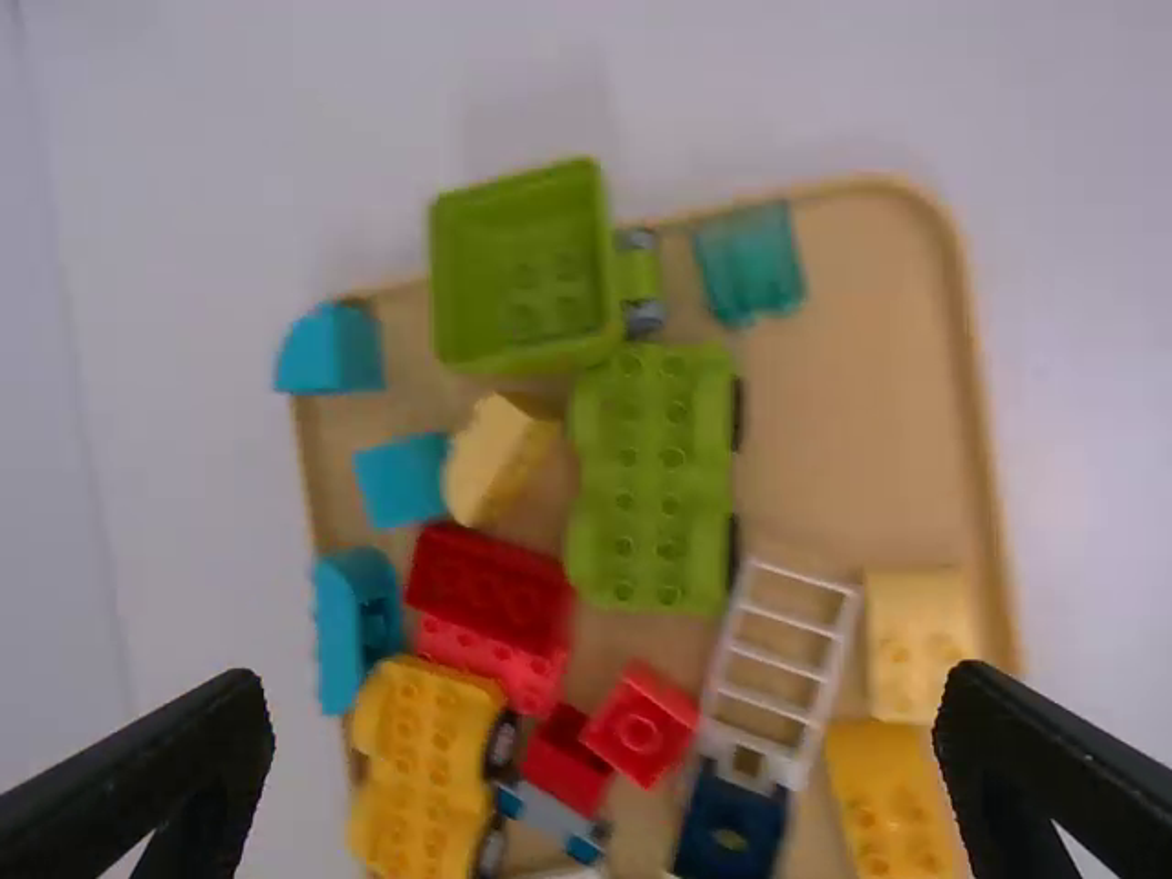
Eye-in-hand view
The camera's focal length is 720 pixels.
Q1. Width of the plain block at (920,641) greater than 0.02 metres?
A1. yep

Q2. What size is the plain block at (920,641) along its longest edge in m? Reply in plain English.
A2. My estimate is 0.050 metres.

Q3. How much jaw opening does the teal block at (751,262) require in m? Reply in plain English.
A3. Around 0.034 metres across.

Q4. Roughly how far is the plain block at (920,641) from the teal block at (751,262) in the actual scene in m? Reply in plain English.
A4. I get 0.138 metres.

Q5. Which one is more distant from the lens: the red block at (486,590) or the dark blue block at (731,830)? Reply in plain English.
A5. the red block

